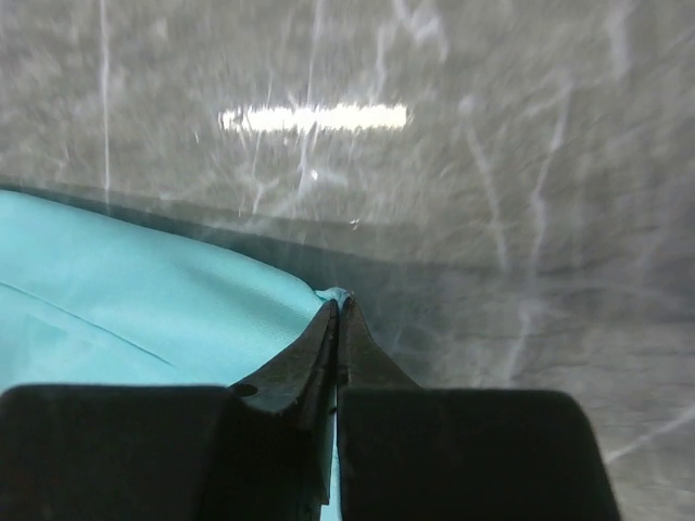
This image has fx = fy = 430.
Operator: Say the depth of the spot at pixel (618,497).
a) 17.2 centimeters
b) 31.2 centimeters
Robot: a
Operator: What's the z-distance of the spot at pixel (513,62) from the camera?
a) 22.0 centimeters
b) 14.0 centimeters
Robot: b
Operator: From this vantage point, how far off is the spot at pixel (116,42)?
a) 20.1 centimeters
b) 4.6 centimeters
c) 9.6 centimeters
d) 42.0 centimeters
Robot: a
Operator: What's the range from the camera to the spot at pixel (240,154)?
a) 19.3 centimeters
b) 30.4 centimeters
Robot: a
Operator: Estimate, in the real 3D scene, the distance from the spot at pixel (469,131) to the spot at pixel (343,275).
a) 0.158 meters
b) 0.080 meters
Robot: b
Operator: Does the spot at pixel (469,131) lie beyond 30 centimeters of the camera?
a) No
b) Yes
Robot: a
